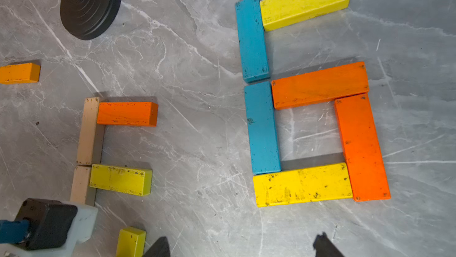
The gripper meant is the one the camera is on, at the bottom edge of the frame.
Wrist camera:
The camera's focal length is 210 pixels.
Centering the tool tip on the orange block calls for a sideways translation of 0.157 m to the left.
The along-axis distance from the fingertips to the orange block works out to 0.195 m.
